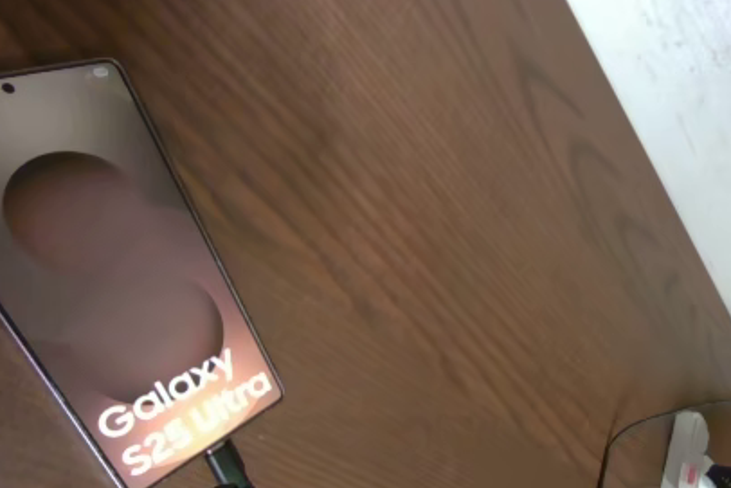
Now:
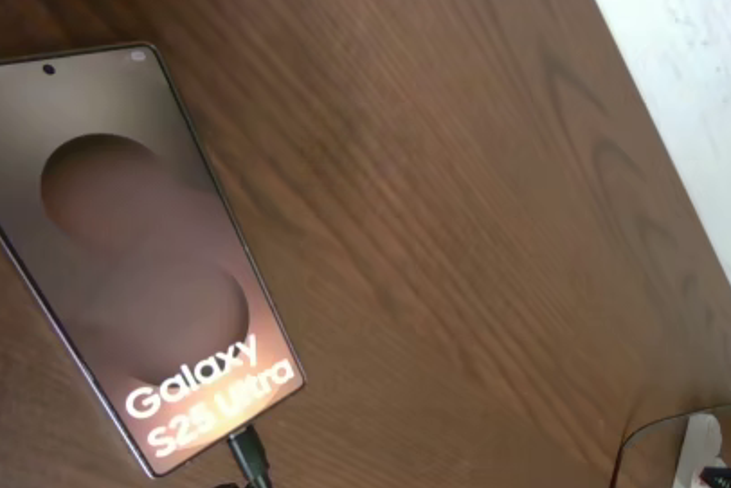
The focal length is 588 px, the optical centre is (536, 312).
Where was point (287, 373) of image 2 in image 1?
[264, 386]
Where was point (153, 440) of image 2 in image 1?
[128, 458]
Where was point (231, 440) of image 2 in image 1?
[208, 455]
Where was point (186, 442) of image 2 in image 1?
[161, 459]
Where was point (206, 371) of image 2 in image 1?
[180, 387]
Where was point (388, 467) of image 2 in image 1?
[370, 476]
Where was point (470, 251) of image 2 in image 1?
[448, 257]
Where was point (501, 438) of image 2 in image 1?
[485, 443]
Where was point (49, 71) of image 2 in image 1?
[8, 89]
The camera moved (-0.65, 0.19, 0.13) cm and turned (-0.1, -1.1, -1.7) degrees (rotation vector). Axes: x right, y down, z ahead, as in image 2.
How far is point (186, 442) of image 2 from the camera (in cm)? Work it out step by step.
Same point in image 1: (161, 459)
Lens distortion: small
Without the rotation = (161, 459) rotated by (0.1, 1.1, 1.7) degrees = (173, 445)
Parallax in x = 173 - 186 = -13 px
Pixels from centre = 173 - 536 = -363 px
Depth = (focal length * move right - pixels from centre * move ahead) / parallax = (588 * (-0.65) - (-363) * 0.13) / (-13) = (-382.2 - (-47.19)) / (-13) = -335.01 / (-13) = 25.8 cm
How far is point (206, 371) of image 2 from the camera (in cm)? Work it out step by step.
Same point in image 1: (180, 387)
Lens distortion: small
Without the rotation = (180, 387) rotated by (0.1, 1.1, 1.7) degrees = (193, 375)
Parallax in x = 193 - 206 = -13 px
Pixels from centre = 193 - 536 = -343 px
Depth = (focal length * move right - pixels from centre * move ahead) / parallax = (588 * (-0.65) - (-343) * 0.13) / (-13) = (-382.2 - (-44.59)) / (-13) = -337.61 / (-13) = 26.0 cm
